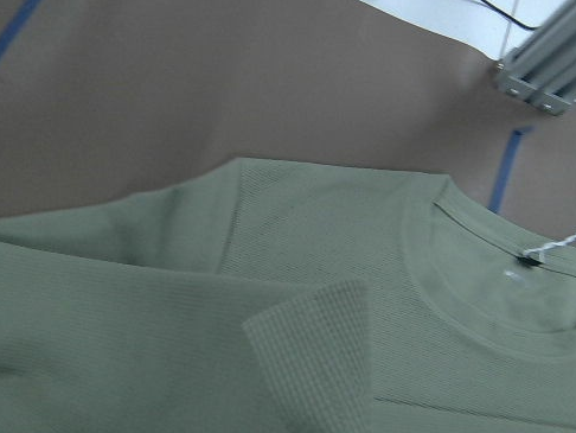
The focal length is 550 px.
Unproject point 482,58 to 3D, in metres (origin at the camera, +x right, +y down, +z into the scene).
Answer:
(0.167, -0.135, 0.462)

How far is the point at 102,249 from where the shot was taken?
14.05 inches

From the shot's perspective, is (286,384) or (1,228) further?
(1,228)

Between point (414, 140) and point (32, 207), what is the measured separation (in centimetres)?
27.7

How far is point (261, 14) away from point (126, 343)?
248 mm

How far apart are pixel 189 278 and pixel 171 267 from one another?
1.4 centimetres

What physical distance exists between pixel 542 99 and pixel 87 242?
1.263 ft

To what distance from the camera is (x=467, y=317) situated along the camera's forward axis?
430 millimetres

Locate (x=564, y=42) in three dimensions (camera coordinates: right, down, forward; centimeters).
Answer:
(21.1, -13.3, 40.8)

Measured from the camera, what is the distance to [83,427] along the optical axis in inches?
13.20

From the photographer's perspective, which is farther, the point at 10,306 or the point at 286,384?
the point at 10,306

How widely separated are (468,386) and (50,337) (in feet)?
0.986

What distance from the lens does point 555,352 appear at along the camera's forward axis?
0.449 m

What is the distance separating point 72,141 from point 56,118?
1.8 cm

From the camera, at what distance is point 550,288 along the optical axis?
45.6 centimetres

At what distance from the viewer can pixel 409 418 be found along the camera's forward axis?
406 millimetres

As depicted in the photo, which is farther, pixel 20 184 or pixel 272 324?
pixel 20 184

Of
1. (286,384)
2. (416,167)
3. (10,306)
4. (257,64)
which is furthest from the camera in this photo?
(416,167)

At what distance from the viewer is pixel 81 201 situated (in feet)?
1.169

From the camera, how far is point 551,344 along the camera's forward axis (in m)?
0.449

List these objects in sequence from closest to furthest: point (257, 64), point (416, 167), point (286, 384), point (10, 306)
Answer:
point (286, 384)
point (10, 306)
point (257, 64)
point (416, 167)

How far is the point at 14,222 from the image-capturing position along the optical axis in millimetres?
343

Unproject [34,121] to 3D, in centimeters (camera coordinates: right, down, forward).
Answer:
(-15.8, -6.0, 35.3)
